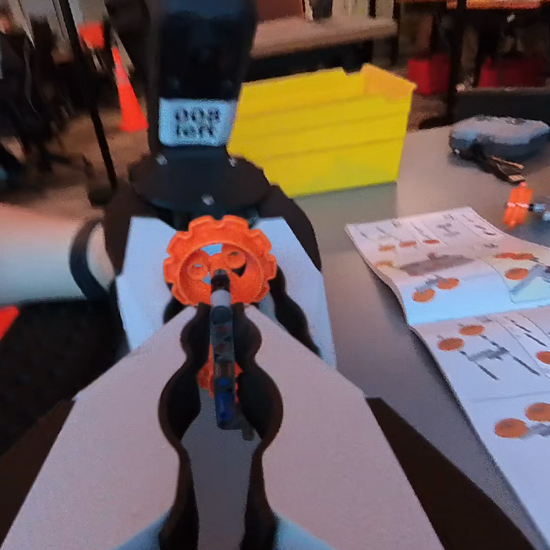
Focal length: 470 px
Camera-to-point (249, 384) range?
4.2 inches
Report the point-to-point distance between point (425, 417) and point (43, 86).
147.2 inches
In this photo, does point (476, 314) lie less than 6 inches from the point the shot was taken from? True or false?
False
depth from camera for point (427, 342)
12.0 inches
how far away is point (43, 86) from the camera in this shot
130.4 inches
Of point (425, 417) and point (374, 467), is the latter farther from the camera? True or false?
False
